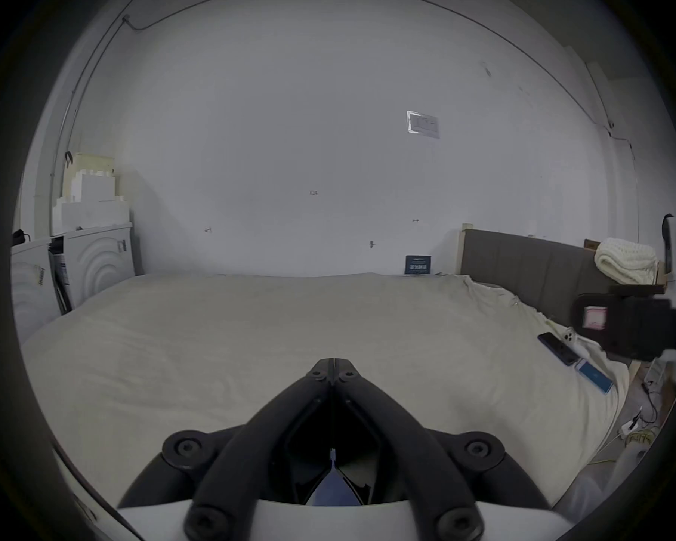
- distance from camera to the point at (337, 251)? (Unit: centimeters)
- 120.2 centimeters, roughly.
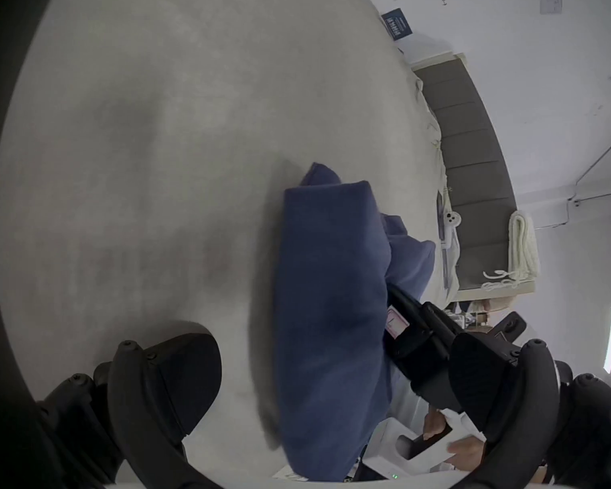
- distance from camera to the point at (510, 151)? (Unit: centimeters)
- 158.0 centimeters, roughly.
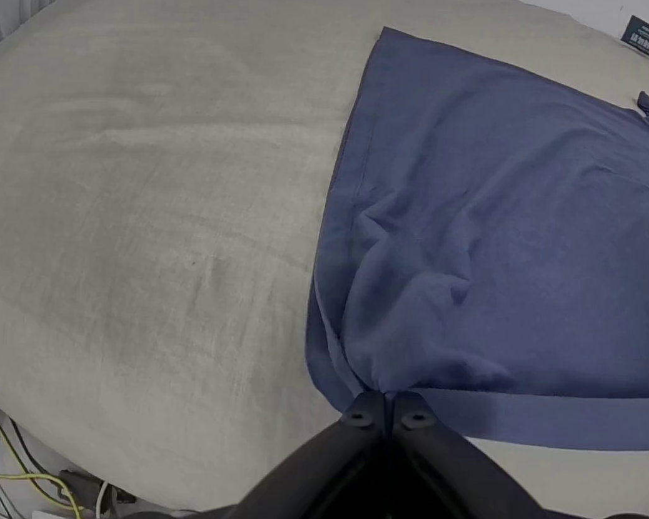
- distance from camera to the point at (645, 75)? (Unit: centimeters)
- 51.8 centimeters, roughly.
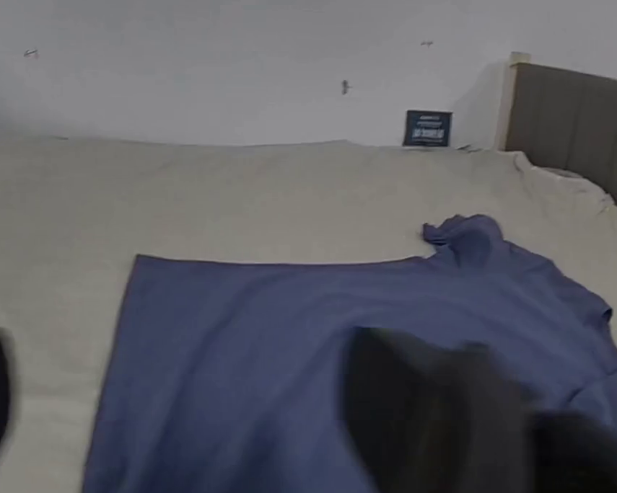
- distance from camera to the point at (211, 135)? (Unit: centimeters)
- 116.9 centimeters, roughly.
